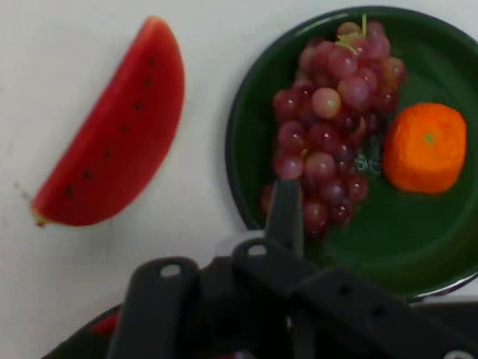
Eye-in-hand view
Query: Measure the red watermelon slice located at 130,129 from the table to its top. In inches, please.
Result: Approx. 3.1 inches.
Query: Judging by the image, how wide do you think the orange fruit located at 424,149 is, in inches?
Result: Approx. 2.2 inches.
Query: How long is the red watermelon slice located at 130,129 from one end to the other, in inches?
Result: Approx. 5.4 inches.
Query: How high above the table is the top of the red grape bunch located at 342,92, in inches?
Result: Approx. 2.9 inches.
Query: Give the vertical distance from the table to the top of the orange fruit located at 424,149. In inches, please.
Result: Approx. 2.0 inches.
